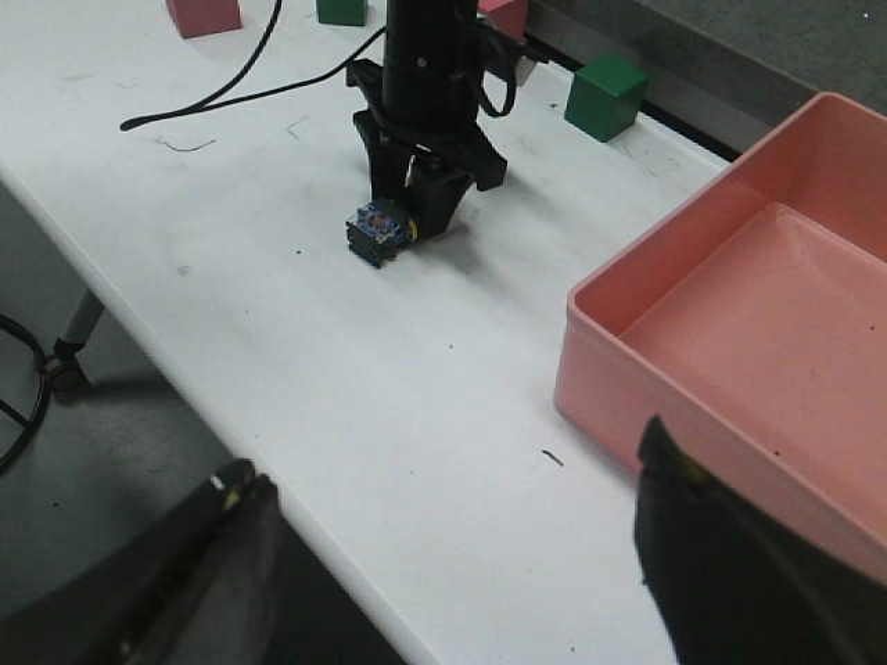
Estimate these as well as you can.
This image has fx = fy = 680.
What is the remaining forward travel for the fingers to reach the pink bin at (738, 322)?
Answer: Still 0.363m.
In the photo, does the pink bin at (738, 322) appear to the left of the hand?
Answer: no
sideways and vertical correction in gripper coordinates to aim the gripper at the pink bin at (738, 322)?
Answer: Go 0.208m to the right and 0.105m down.
